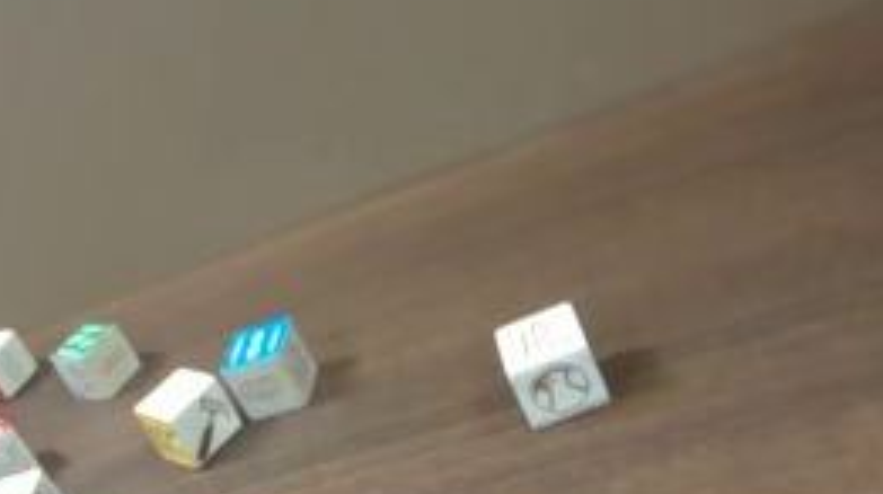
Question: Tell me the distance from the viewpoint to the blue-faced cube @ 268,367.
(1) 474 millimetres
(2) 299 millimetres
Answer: (1)

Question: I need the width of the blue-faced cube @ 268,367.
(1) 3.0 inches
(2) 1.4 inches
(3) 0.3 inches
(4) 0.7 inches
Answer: (2)

